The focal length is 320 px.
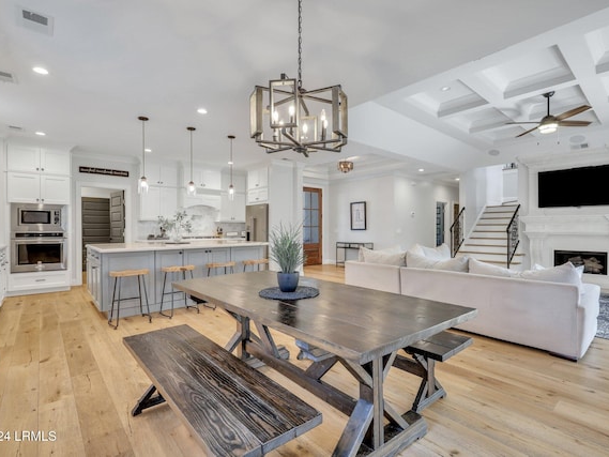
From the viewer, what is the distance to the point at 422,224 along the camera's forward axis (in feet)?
30.7

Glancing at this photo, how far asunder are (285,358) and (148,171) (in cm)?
550

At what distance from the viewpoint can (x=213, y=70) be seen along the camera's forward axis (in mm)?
3005

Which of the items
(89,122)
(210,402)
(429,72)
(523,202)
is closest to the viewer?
(210,402)

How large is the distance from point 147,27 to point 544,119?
5060mm

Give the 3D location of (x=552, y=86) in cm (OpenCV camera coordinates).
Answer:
(316, -181, 396)

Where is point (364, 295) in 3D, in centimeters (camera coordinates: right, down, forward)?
(41, 46, 217)

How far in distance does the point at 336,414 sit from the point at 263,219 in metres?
5.44

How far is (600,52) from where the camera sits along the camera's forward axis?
3518mm

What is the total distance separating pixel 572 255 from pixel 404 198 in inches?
152

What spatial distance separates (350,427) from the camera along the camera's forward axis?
1.59 m

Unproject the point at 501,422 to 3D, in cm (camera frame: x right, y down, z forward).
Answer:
(122, 120, 194)

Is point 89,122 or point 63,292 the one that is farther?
point 63,292

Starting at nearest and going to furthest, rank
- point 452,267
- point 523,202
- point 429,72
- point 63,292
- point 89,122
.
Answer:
1. point 429,72
2. point 452,267
3. point 89,122
4. point 63,292
5. point 523,202

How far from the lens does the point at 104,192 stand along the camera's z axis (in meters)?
8.53

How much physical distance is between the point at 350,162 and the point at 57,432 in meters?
6.59

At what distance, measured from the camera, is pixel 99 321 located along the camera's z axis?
13.3 feet

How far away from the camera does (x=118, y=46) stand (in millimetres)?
2618

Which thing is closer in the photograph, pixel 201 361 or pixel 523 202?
pixel 201 361

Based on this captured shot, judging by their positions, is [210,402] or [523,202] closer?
[210,402]

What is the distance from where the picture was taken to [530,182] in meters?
6.67

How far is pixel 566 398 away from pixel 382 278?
7.60ft

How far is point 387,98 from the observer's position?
13.2 feet
